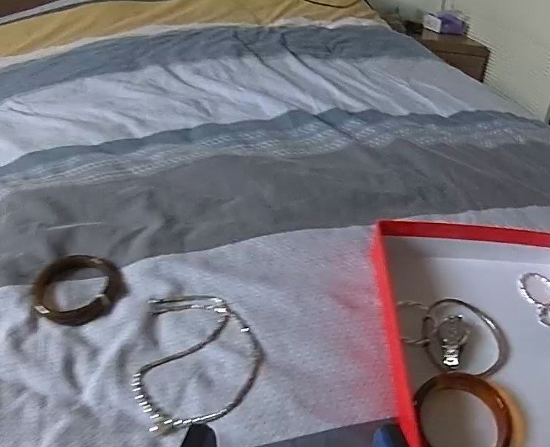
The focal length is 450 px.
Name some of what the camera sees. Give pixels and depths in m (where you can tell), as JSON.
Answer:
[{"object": "red box", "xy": [472, 228], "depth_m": 0.350}, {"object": "brown bangle", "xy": [76, 291]}, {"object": "striped duvet", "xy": [157, 142], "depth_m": 0.548}, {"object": "watch", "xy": [451, 338], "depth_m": 0.300}, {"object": "amber bangle", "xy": [503, 412]}, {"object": "silver chain necklace", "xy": [201, 364]}]

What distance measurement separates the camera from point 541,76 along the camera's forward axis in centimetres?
135.9

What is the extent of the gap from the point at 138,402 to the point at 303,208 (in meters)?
0.236

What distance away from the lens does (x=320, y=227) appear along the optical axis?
0.400 m

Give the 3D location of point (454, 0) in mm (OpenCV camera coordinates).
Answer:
(793, -1081, 1764)

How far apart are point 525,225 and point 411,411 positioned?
0.281 metres

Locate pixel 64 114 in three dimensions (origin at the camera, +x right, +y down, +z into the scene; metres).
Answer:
(-0.338, -0.191, 0.653)

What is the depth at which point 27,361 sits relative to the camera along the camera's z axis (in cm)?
28.5

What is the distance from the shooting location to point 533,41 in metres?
1.362

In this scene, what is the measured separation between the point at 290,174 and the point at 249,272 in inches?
5.98

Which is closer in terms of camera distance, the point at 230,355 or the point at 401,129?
the point at 230,355

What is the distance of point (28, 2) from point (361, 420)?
1.789m

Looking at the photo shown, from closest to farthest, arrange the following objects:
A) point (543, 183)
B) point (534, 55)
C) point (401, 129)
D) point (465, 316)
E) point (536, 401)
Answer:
point (536, 401) < point (465, 316) < point (543, 183) < point (401, 129) < point (534, 55)

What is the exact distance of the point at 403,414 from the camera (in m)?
0.238

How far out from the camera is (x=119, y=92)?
2.342 ft

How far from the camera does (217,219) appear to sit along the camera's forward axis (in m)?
0.412

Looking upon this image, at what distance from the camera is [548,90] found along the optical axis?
134.1 cm

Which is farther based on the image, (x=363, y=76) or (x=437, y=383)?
(x=363, y=76)
